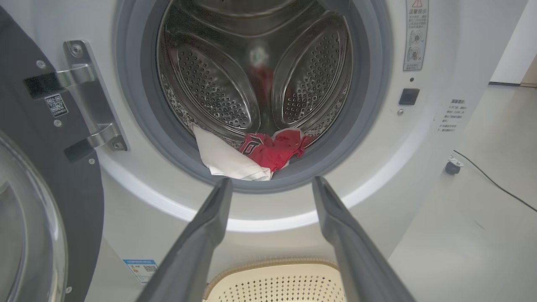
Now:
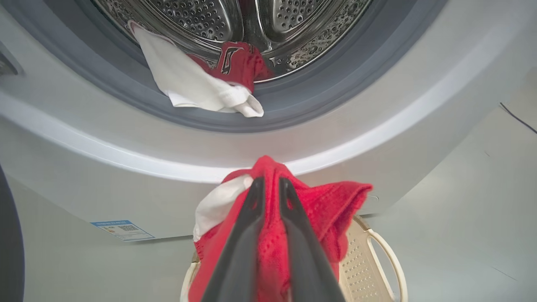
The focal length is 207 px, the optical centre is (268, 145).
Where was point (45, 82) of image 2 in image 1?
[142, 157]
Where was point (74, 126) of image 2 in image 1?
[147, 183]
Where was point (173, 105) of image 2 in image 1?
[211, 174]
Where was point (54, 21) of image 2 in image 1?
[160, 128]
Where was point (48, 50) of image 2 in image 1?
[151, 141]
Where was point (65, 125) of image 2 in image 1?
[142, 183]
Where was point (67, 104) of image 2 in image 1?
[148, 170]
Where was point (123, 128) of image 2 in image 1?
[176, 187]
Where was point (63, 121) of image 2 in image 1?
[142, 180]
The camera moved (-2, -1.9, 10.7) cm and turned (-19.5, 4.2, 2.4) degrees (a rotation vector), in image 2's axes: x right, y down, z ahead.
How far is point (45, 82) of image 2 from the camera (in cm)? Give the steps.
In image 1: (142, 157)
Lens distortion: too large to triangulate
Depth ≈ 15.4 cm
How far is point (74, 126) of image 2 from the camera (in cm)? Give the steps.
In image 1: (147, 183)
Lens distortion: too large to triangulate
Depth ≈ 18.7 cm
